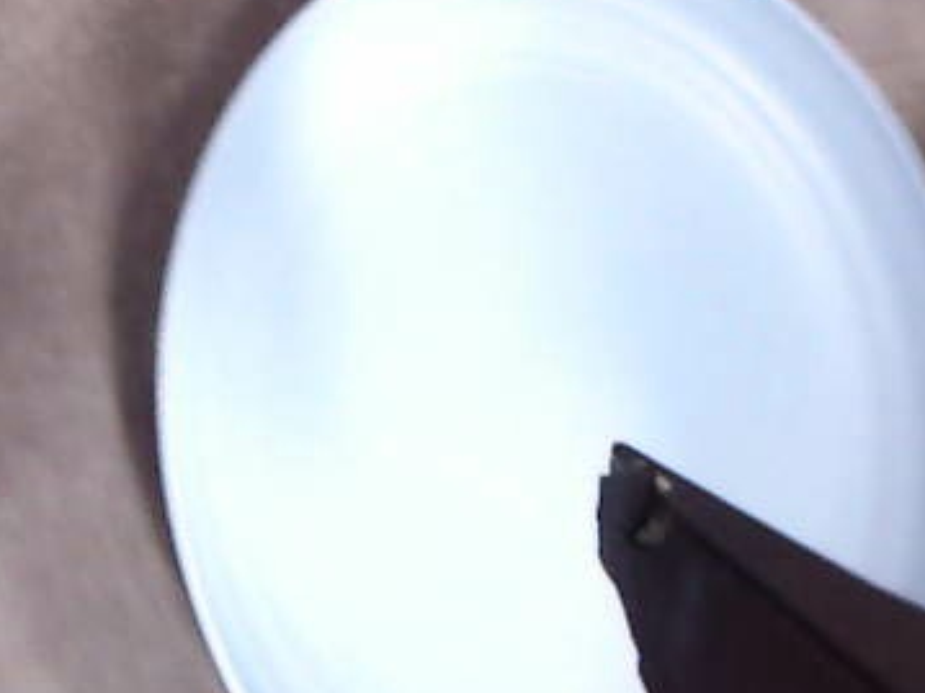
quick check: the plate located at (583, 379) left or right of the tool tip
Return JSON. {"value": "right"}
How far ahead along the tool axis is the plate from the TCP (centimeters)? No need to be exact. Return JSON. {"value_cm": 13}
